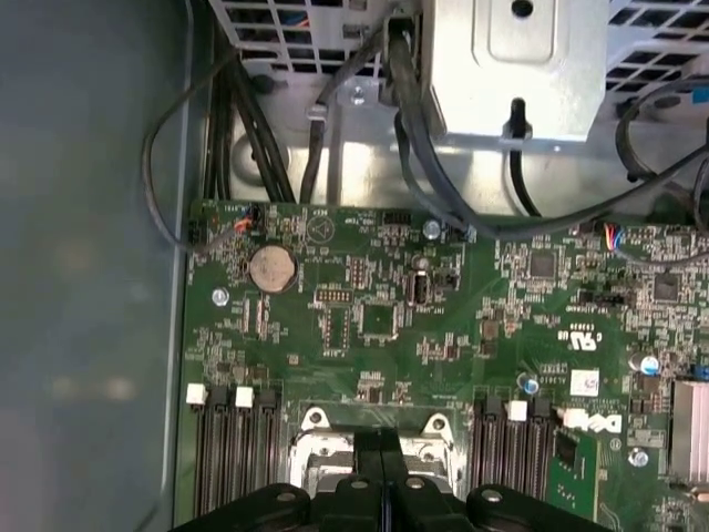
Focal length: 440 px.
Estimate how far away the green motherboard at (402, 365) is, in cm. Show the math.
Physical size ≈ 23.5 cm
Edges: (182, 362), (700, 371)
Size in the image = √((700 − 182)² + (371 − 362)²) = 518 px
Depth = focal length × physical size / size in the image = 440 × 23.5 / 518 = 20.0 cm
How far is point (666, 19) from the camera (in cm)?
15.0
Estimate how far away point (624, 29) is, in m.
0.16
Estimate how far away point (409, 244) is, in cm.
20.1
